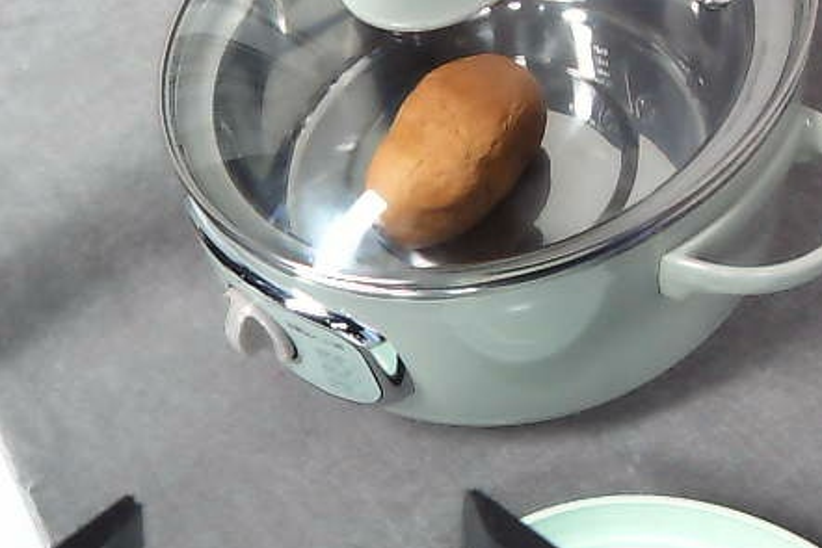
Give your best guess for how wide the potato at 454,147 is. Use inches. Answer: Around 2.3 in
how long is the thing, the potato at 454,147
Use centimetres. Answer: Around 8.9 cm
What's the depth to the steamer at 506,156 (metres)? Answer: Around 0.347 m
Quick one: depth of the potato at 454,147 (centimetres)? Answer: Around 33.8 cm
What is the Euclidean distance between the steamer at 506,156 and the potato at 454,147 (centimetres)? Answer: Around 2.5 cm
